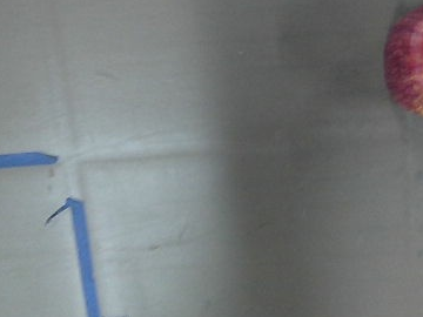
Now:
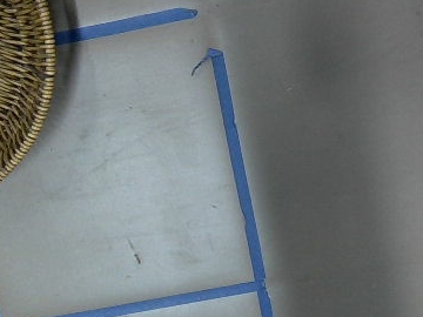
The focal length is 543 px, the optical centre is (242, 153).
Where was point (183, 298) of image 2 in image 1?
out of view
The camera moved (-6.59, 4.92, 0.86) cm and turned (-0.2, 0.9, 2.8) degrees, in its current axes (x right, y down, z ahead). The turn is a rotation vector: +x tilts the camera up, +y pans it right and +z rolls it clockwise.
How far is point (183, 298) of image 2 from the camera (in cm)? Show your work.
Match in image 1: out of view, so can't triangulate
Depth ≈ 47.1 cm
